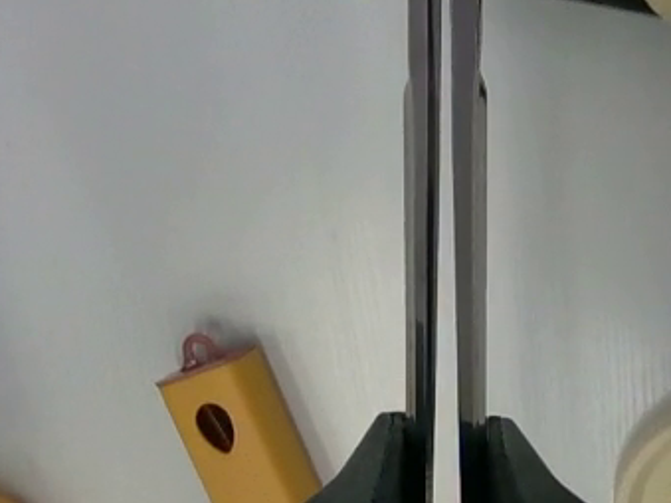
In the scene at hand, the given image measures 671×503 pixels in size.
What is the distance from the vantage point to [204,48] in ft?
1.262

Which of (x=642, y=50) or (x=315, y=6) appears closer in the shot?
(x=642, y=50)

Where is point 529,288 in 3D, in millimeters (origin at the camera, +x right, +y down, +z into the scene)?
(87, 16, 343)

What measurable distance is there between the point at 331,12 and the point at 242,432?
0.200 meters

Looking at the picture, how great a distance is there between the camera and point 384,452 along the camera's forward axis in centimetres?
11.7

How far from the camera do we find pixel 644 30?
30.8cm

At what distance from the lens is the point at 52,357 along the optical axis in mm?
452

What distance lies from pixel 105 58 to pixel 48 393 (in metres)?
0.187

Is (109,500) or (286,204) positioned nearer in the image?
(286,204)

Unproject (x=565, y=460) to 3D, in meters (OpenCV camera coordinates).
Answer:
(0.108, 0.098, 0.349)

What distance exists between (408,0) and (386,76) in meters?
0.033

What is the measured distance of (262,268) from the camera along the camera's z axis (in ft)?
1.290

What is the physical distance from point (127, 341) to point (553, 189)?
239 mm

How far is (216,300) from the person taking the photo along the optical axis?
40.6 centimetres

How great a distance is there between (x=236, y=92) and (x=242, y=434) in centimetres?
16.3

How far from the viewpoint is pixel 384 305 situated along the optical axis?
371mm

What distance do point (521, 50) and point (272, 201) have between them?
136 mm

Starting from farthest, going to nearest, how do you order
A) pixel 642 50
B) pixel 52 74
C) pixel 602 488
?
pixel 52 74
pixel 602 488
pixel 642 50

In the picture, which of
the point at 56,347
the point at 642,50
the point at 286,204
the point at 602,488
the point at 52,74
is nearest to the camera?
the point at 642,50

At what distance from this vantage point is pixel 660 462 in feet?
1.051

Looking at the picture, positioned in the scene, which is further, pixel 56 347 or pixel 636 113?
pixel 56 347

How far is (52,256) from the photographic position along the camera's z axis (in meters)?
0.440

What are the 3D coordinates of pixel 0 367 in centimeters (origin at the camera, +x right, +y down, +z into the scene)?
(-18.8, 6.7, 46.7)
